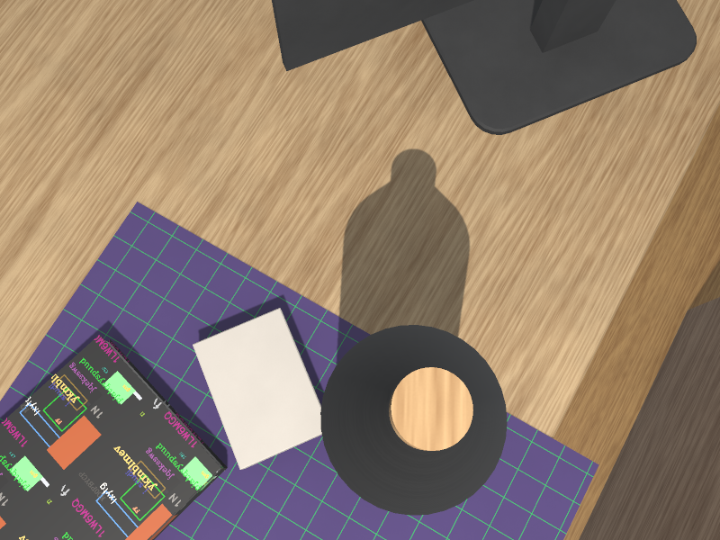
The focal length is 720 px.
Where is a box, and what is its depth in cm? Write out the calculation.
Location: (260, 388)
Edges: (235, 327), (285, 450)
Span in pixels = sqrt((285 - 235)**2 + (450 - 327)**2) = 133 px
True span ~ 10.1 cm
Distance from the camera = focal length * true span / span in pixels = 720 * 10.1 / 133 = 54.7 cm
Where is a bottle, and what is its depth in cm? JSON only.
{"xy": [416, 417], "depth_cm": 26.2}
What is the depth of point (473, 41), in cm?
63.7
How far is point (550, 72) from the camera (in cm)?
63.0
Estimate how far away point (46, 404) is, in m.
0.540
